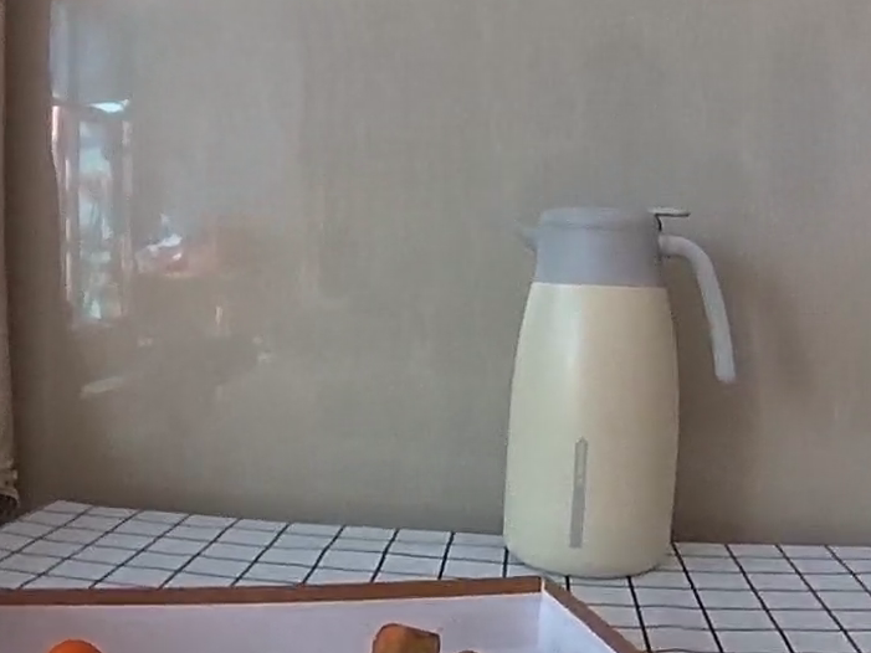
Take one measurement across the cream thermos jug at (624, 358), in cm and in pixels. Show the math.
Actual size ≈ 27.4 cm
Endpoints: (606, 577), (637, 206)
Size in the image = √((637 - 606)² + (577 - 206)²) = 372 px
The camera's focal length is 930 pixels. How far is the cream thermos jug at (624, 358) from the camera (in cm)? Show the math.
Distance = focal length × actual size / size in the image = 930 × 27.4 / 372 = 68.5 cm
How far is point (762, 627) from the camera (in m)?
0.563
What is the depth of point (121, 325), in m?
0.878
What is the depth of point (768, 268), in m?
0.733
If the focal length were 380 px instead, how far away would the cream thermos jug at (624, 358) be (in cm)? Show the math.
Distance = focal length × actual size / size in the image = 380 × 27.4 / 372 = 28.0 cm
